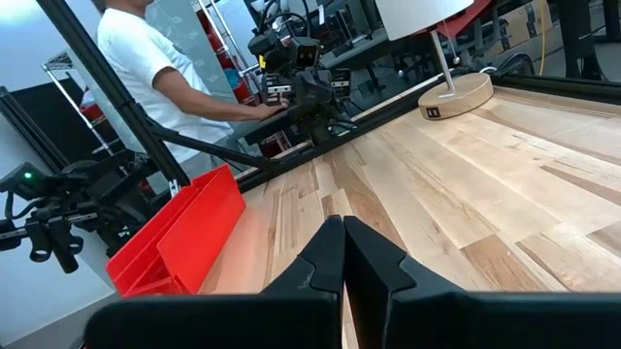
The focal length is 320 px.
[request] Estimate the distance between the camera and the spot at pixel (x=180, y=101). Answer in inches. Format: JSON
[reply] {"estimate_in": 38.7}
[request] Quick one: depth of the spot at pixel (x=250, y=244) in inches? Format: JSON
[reply] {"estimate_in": 20.9}
[request] Which one is farther, camera-wise: the spot at pixel (x=540, y=19) or the spot at pixel (x=582, y=170)? Format: JSON
[reply] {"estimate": "spot at pixel (x=540, y=19)"}
[request] Give the depth of the spot at pixel (x=29, y=122) relative to the camera. Answer in inches. Format: JSON
[reply] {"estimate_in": 73.5}
[request] In terms of distance from the camera, does the spot at pixel (x=452, y=241) exceed the spot at pixel (x=532, y=74)? Format: JSON
[reply] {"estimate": false}
